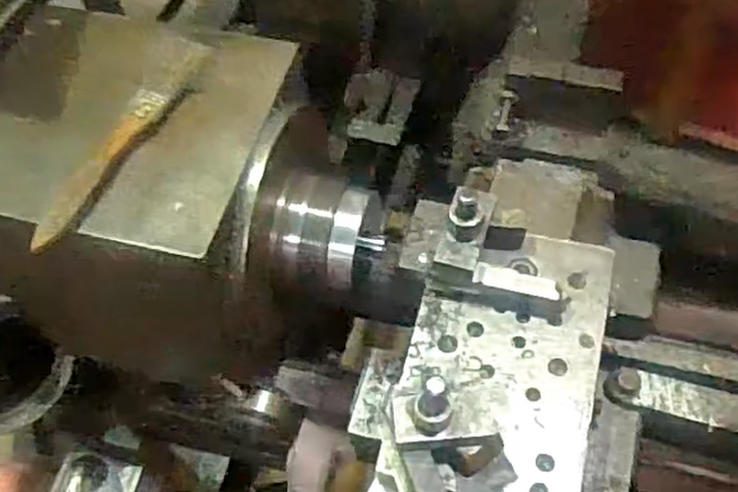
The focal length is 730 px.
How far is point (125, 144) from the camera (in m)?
0.39
